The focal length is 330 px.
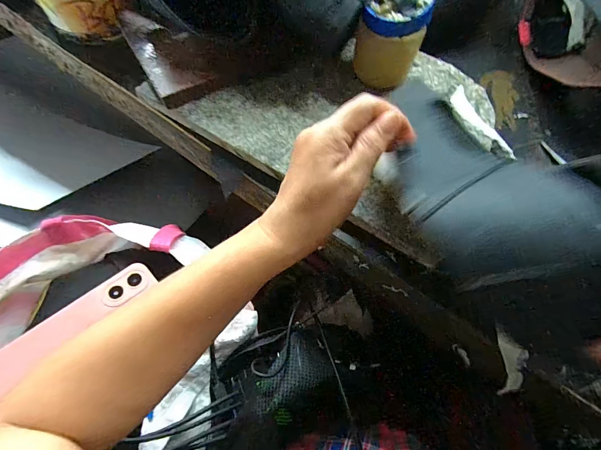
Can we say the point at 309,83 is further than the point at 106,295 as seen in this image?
Yes

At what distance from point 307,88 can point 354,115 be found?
217 millimetres

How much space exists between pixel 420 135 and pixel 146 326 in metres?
0.254

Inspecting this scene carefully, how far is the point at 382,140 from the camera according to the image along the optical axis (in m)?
0.223

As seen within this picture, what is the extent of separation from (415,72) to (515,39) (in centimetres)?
20.9

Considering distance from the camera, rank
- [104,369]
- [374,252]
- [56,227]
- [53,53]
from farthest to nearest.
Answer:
[53,53]
[56,227]
[374,252]
[104,369]

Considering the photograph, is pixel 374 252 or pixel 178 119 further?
pixel 178 119

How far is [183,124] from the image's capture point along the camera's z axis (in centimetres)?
40.5

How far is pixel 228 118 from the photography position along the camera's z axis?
15.60 inches

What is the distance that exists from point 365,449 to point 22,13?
748mm

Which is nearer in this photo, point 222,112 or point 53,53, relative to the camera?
point 222,112

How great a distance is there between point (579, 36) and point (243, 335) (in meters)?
0.589

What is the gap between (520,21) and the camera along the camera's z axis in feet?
1.665

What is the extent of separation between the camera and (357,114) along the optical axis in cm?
22.3

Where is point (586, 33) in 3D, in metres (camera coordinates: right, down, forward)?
(0.382, -0.255, 0.424)

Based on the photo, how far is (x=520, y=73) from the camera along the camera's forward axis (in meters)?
0.450

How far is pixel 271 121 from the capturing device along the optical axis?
0.395 m

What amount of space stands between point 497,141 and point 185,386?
1.468 feet

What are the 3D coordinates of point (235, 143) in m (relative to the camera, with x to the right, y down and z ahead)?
(-0.073, -0.093, 0.380)

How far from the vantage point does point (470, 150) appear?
26.0 centimetres

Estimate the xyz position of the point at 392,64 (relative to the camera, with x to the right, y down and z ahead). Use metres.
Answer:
(0.106, -0.186, 0.377)

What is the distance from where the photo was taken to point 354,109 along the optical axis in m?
0.223

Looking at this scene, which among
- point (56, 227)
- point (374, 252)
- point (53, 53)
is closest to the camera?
point (374, 252)
